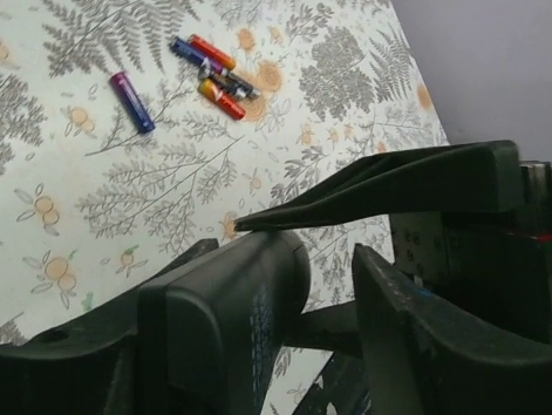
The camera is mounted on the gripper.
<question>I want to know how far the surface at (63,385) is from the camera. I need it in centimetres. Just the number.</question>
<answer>5.0</answer>
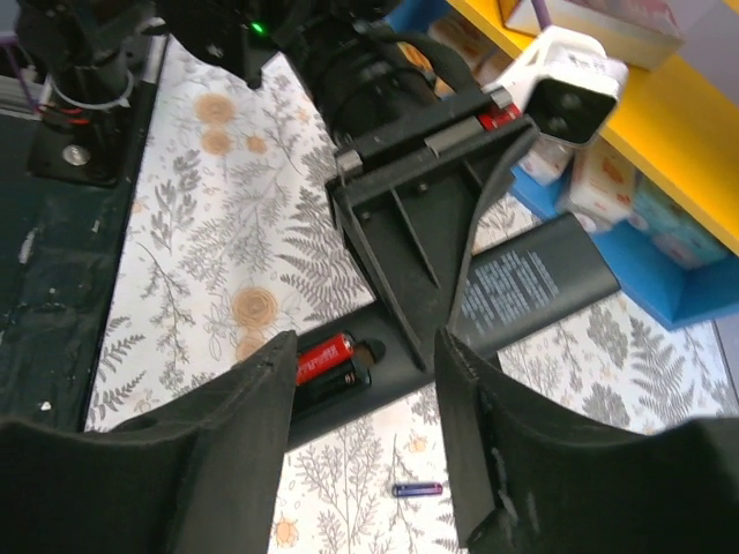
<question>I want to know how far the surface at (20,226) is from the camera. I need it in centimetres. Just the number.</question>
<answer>36.3</answer>
